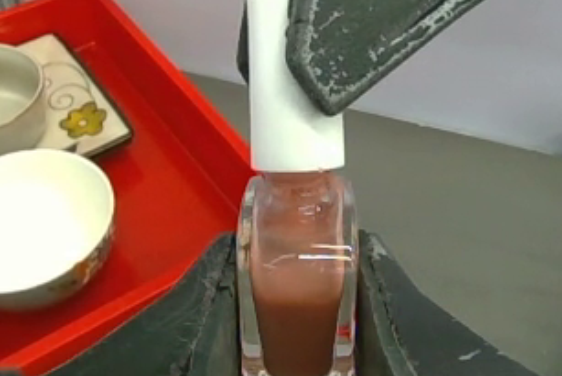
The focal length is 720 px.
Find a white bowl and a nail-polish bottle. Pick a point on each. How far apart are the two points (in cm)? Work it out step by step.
White bowl: pixel (19, 232), depth ≈ 62.5 cm
Nail-polish bottle: pixel (295, 230), depth ≈ 11.8 cm
Offset across the image ≈ 24.7 cm
Depth offset = 62.5 - 11.8 = 50.7 cm
Straight-line distance = √(offset across the image² + depth offset²) = √(24.7² + 50.7²) = 56.4 cm
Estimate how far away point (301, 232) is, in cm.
11.8
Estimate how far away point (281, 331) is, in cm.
12.1
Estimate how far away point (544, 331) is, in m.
0.617
